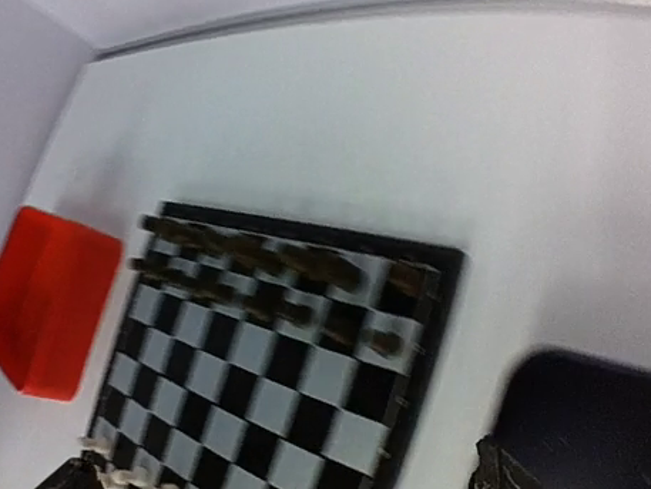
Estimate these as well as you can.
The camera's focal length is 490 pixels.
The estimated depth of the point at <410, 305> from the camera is 0.286m.
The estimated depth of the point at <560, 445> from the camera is 0.229m.
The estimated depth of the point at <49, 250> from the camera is 0.552m.
